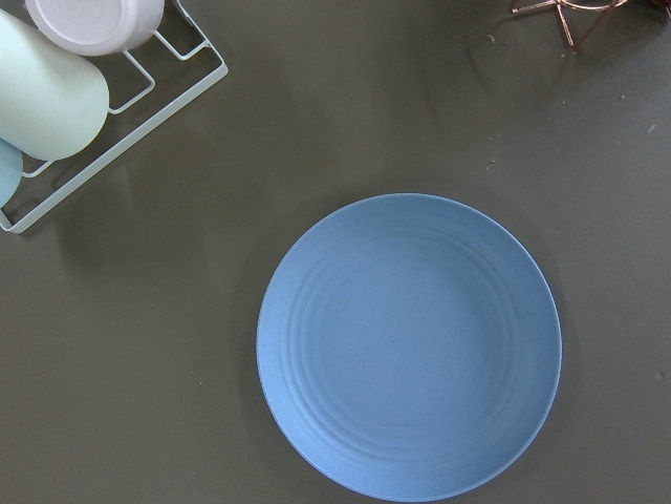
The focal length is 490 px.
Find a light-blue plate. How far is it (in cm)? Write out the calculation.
Position in the image: (409, 343)
Edge pixels: (257, 347), (560, 347)
Apparent size = 560 − 257 = 303 px
Actual size ≈ 22.7 cm
Depth = focal length × actual size ÷ apparent size = 490 × 22.7 ÷ 303 = 36.7 cm
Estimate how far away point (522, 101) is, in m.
0.406
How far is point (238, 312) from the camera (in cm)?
39.7
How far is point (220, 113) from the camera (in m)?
0.416
